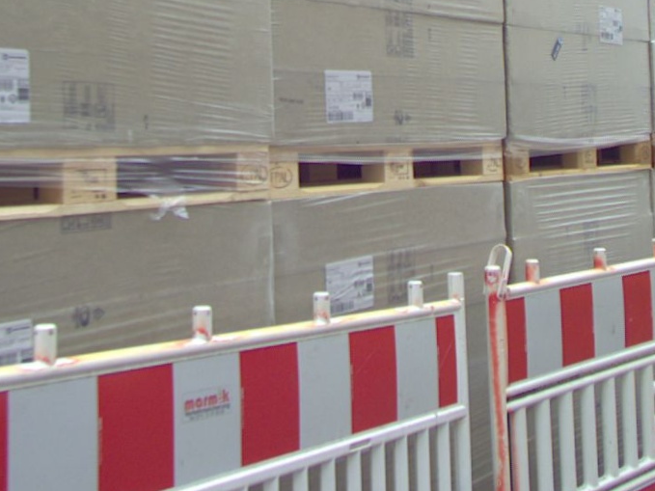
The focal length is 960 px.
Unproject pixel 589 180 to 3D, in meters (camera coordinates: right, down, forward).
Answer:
(1.05, -0.25, 3.92)

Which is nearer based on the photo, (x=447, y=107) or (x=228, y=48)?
(x=228, y=48)

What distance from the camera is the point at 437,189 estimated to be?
315 centimetres

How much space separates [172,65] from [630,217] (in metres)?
2.54

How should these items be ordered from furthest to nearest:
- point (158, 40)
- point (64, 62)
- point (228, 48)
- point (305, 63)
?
point (305, 63), point (228, 48), point (158, 40), point (64, 62)

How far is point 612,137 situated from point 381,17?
5.64ft

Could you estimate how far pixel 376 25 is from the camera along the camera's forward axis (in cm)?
291

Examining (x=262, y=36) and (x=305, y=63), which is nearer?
(x=262, y=36)

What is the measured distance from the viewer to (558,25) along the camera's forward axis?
12.1 feet

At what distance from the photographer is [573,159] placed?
3.93m

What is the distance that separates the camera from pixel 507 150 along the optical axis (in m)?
3.50

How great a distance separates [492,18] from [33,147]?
194cm

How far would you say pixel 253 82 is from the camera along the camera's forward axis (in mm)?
2471

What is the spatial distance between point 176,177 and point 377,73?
2.29 feet

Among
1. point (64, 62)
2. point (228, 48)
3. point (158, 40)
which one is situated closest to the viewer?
point (64, 62)

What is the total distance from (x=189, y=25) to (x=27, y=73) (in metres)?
0.50

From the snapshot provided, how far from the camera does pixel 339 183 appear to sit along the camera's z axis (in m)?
2.98

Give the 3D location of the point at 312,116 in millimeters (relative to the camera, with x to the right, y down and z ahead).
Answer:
(-46, -355, 2724)

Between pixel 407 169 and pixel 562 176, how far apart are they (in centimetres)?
96

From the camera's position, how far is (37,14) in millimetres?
1967

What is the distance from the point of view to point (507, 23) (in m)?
3.45

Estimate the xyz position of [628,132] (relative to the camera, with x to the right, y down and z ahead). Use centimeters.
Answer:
(130, -48, 422)

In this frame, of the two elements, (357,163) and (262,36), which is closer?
(262,36)
